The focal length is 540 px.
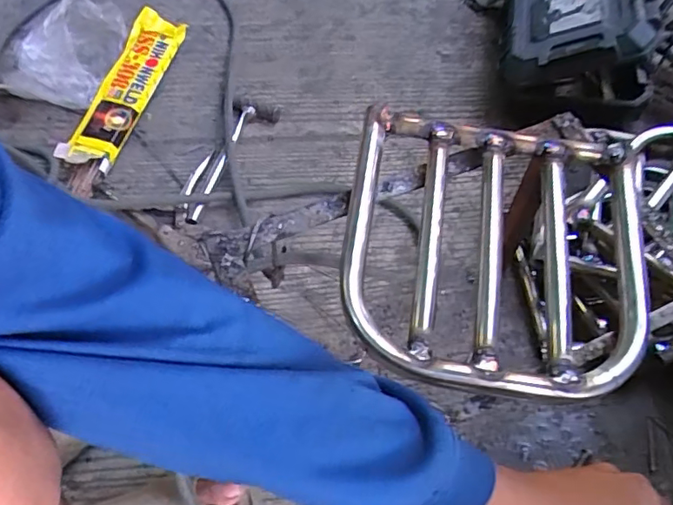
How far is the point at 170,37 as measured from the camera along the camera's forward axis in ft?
3.152

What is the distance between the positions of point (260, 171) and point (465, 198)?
1.069 feet

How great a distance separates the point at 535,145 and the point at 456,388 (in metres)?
0.239

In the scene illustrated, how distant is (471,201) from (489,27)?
0.422m

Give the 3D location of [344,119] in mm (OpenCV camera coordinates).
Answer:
(14, -226, 926)

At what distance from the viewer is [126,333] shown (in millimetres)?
232

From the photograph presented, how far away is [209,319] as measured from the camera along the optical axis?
25.2cm

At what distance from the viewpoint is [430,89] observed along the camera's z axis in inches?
38.52

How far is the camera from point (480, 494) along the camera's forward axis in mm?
301

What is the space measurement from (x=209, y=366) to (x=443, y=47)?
3.094ft

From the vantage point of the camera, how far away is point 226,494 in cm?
57.6

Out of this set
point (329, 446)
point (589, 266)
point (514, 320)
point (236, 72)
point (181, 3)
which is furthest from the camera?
point (181, 3)

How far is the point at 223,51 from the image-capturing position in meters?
0.990

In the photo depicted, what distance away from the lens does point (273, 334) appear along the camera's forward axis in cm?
27.2

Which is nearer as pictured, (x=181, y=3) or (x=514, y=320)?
(x=514, y=320)

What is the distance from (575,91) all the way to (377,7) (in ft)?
1.389

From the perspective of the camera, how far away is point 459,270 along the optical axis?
2.540 ft

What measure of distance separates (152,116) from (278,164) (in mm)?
235

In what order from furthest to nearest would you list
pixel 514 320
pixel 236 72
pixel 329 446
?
1. pixel 236 72
2. pixel 514 320
3. pixel 329 446

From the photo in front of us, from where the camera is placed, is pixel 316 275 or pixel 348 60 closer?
pixel 316 275

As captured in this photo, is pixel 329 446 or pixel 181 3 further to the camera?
pixel 181 3

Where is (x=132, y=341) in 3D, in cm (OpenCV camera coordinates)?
(-8.7, 3.8, 23.2)

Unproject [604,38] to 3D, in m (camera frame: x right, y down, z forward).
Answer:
(0.391, -0.311, 0.792)
